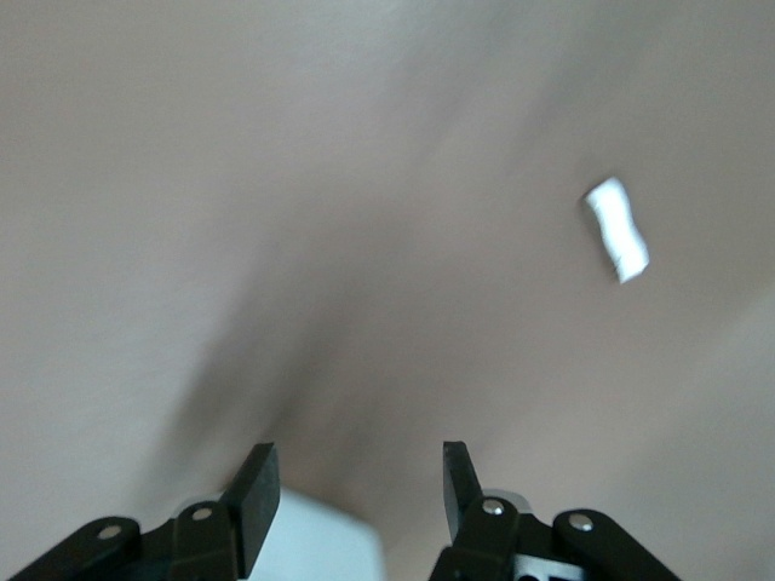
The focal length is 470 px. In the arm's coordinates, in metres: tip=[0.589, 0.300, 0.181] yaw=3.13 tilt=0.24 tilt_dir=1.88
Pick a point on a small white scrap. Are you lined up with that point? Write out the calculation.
Small white scrap: pixel (619, 231)
Spot straight below the gripper: (353, 292)
Gap right in the picture ≈ 0.188 m
Gap up in the picture ≈ 0.040 m
Picture right, in the arm's axes = (cos(yaw), sin(yaw)) = (cos(3.13), sin(3.13)) = (-1.000, 0.012)
Picture up, in the arm's axes = (-sin(yaw), cos(yaw)) = (-0.012, -1.000)
Move = gap right × picture right + gap up × picture up = 0.188 × (-1.000, 0.012) + 0.040 × (-0.012, -1.000) = (-0.188, -0.038) m
Goal = tip + move = (0.589, 0.300) + (-0.188, -0.038) = (0.401, 0.262) m
Distance to move = √((-0.188)² + (-0.038)²) = 0.192 m
Lined up (within 0.02 m)? 0.192 ≥ 0.02, so no
